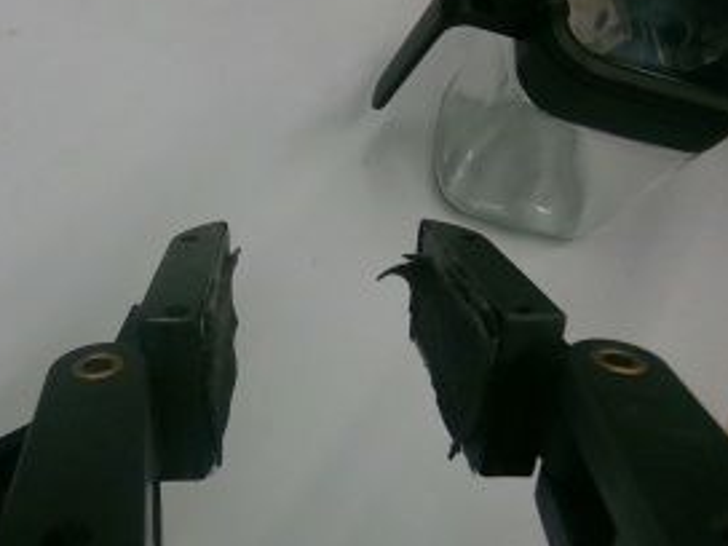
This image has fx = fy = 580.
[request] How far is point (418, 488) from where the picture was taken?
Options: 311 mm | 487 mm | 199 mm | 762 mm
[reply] 199 mm
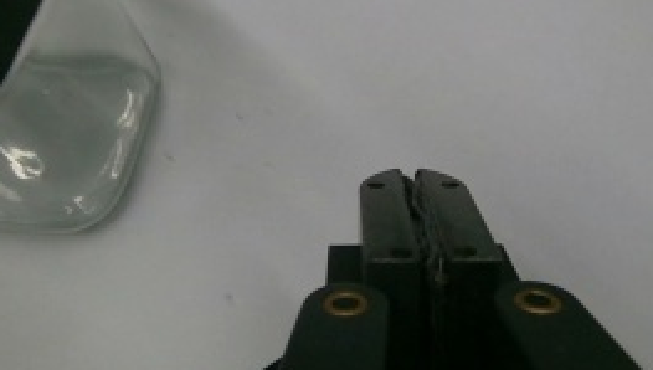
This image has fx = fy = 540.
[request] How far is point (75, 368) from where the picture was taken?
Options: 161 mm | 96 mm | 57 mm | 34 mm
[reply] 161 mm
